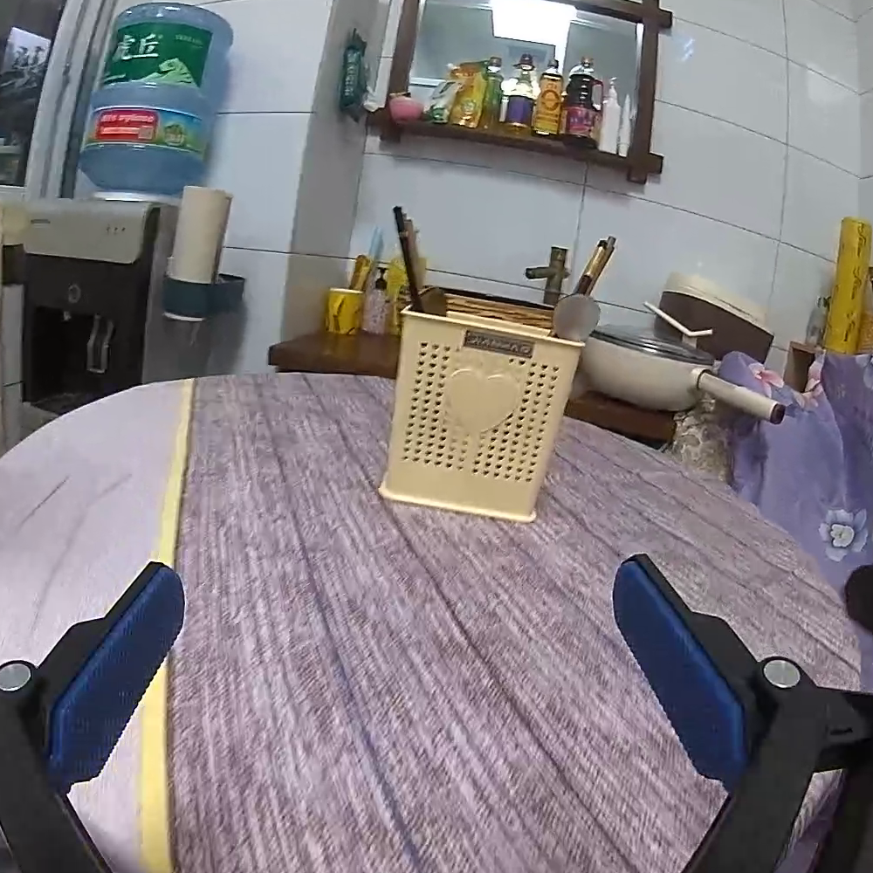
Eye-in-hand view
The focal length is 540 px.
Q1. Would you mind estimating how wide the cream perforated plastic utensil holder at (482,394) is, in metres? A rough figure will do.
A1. 0.13

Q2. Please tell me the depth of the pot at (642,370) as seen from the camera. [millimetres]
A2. 890

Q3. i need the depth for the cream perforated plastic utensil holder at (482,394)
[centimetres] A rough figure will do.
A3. 41

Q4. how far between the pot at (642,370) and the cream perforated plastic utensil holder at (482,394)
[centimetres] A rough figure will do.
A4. 61

